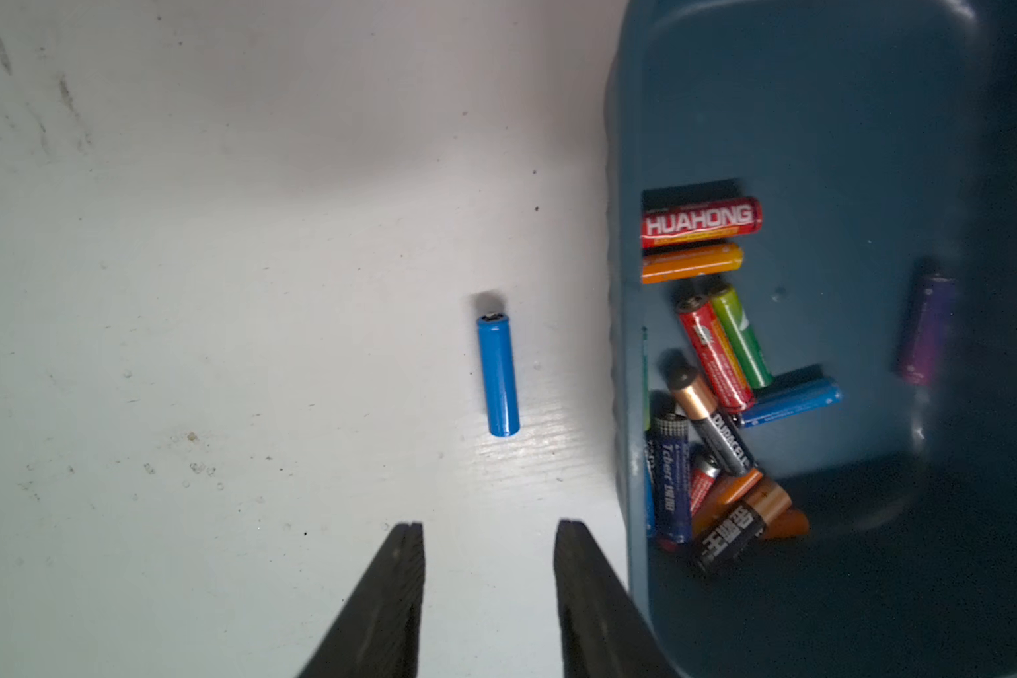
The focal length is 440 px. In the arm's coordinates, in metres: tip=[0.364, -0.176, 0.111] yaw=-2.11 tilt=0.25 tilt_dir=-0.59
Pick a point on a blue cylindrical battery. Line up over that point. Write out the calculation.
Blue cylindrical battery: pixel (493, 323)
Going straight down, the gripper lands at: (493, 373)
Offset right in the picture ≈ 0.000 m
Offset up in the picture ≈ 0.019 m
Picture right, in the arm's axes = (cos(yaw), sin(yaw)) = (cos(-2.11), sin(-2.11)) = (-0.513, -0.858)
Picture up, in the arm's axes = (-sin(yaw), cos(yaw)) = (0.858, -0.513)
Move = offset right × picture right + offset up × picture up = 0.000 × (-0.513, -0.858) + 0.019 × (0.858, -0.513) = (0.016, -0.010) m
New position = tip + move = (0.364, -0.176) + (0.016, -0.010) = (0.380, -0.186) m
Distance to move = √(0.016² + (-0.010)²) = 0.019 m
Lined up before the move (within 0.02 m)? 0.019 < 0.02, so yes
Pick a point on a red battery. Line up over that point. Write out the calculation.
Red battery: pixel (705, 332)
Going straight down, the gripper lands at: (493, 373)
Offset right in the picture ≈ 0.085 m
Offset up in the picture ≈ 0.016 m
Picture right, in the arm's axes = (cos(yaw), sin(yaw)) = (cos(-2.11), sin(-2.11)) = (-0.513, -0.858)
Picture up, in the arm's axes = (-sin(yaw), cos(yaw)) = (0.858, -0.513)
Move = offset right × picture right + offset up × picture up = 0.085 × (-0.513, -0.858) + 0.016 × (0.858, -0.513) = (-0.030, -0.081) m
New position = tip + move = (0.364, -0.176) + (-0.030, -0.081) = (0.334, -0.257) m
Distance to move = √((-0.030)² + (-0.081)²) = 0.086 m
Lined up before the move (within 0.02 m)? 0.086 ≥ 0.02, so no
